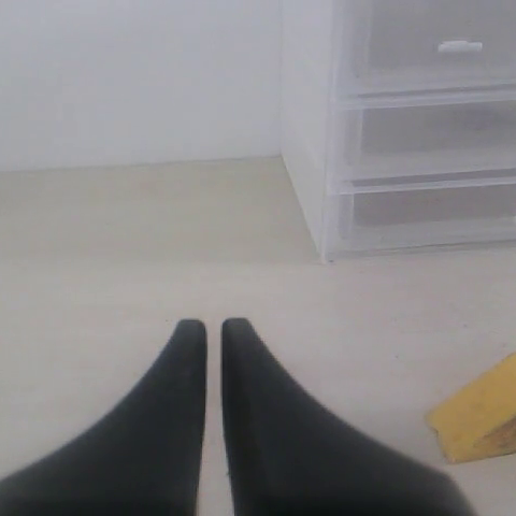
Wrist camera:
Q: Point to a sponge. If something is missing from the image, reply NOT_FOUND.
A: column 499, row 409
